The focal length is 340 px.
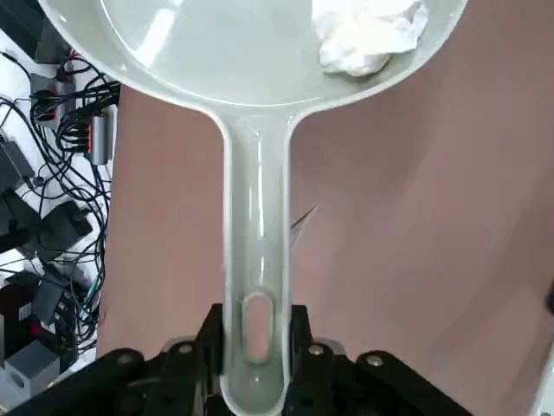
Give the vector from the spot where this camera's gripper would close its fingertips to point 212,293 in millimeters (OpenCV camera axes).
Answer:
(-120, 106, 496)

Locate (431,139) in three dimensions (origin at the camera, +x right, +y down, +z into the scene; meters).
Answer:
(0.189, -0.090, 0.413)

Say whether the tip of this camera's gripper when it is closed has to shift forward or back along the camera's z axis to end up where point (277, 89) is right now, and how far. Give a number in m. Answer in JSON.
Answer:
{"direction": "forward", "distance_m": 0.037}

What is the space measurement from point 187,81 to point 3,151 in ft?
2.541

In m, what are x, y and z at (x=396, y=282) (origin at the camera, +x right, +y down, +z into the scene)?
(0.176, 0.104, 0.498)

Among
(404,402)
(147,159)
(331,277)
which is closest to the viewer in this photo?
(404,402)

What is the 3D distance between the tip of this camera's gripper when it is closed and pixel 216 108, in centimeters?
10.4

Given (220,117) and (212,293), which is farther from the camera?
(212,293)

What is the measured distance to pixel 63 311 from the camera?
81.0cm

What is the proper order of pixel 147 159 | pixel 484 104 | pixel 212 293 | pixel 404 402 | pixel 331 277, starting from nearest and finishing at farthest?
1. pixel 404 402
2. pixel 484 104
3. pixel 331 277
4. pixel 147 159
5. pixel 212 293

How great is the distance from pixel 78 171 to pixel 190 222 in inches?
10.78

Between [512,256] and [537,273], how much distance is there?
35 millimetres

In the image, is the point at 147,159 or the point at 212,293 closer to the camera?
the point at 147,159

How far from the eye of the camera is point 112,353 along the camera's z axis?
10.3 centimetres

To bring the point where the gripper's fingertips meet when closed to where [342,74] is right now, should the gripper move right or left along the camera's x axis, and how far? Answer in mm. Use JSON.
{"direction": "right", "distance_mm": 45}

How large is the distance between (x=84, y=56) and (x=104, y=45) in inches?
0.92

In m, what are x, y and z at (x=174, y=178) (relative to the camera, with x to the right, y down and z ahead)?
(-0.182, -0.059, 0.586)

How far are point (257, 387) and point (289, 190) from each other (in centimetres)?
8.6

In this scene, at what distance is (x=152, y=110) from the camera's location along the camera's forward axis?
0.553m

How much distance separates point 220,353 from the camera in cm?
13.0

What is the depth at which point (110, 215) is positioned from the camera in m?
0.675

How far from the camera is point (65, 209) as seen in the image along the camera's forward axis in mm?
716

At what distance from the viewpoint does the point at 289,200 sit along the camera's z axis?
0.494ft

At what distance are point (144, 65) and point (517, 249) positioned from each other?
458 mm

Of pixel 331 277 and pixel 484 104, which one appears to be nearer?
pixel 484 104

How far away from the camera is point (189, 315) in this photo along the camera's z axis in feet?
2.298

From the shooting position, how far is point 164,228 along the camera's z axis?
25.01 inches
